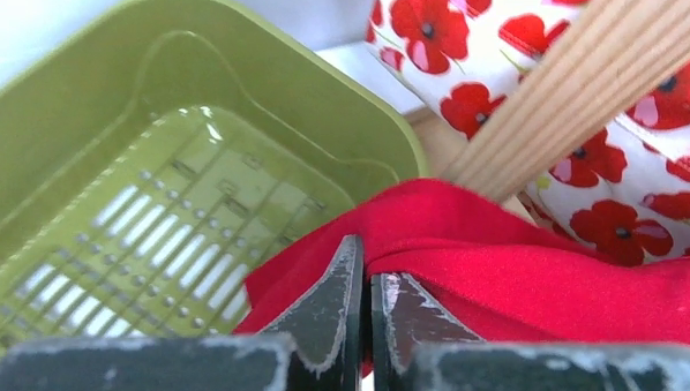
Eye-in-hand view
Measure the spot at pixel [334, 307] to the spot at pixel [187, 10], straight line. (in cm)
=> 37.0
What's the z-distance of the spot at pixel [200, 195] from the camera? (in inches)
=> 18.8
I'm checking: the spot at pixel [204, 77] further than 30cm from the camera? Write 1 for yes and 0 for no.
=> 1
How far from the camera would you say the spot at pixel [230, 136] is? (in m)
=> 0.503
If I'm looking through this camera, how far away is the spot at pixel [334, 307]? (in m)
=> 0.091
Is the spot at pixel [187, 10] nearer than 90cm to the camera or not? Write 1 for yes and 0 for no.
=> 1
